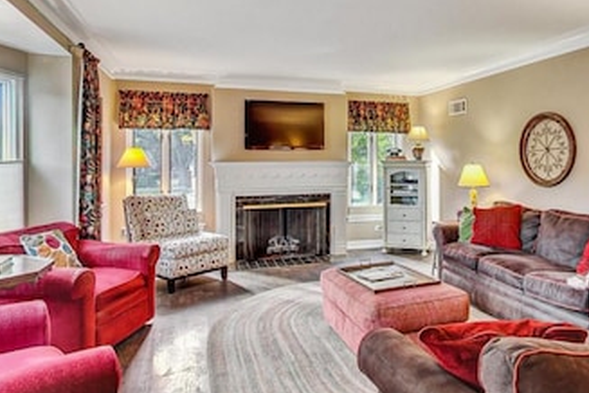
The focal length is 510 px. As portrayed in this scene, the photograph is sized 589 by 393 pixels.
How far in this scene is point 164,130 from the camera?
22.5 ft

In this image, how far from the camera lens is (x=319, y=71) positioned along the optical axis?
6.36 metres

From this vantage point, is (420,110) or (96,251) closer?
(96,251)

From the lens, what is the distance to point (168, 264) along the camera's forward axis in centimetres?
512

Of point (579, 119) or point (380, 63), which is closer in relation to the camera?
point (579, 119)

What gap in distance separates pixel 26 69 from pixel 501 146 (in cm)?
470

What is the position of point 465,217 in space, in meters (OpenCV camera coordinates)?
(1.80, 0.22, 5.09)

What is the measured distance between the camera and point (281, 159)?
277 inches

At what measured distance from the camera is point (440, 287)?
11.0 ft

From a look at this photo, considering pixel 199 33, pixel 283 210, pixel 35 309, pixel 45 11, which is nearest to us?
pixel 35 309

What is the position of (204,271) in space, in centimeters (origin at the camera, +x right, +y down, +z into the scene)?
(-90, 79, 539)

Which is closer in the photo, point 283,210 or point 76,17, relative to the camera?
point 76,17

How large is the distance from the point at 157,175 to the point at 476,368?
601 cm

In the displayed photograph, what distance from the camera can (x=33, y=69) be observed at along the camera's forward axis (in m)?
4.71

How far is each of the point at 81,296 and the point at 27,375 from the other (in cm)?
148

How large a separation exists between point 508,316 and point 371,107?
432cm

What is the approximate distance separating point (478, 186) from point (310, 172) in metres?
2.26

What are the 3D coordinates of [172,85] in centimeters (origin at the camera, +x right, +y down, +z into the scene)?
(-149, -137, 678)

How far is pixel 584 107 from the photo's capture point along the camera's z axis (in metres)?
4.31

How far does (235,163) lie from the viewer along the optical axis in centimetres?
670

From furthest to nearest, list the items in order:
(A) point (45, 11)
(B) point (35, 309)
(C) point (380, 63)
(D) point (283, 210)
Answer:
(D) point (283, 210), (C) point (380, 63), (A) point (45, 11), (B) point (35, 309)

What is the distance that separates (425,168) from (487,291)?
315 centimetres

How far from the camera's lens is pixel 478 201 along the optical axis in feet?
19.8
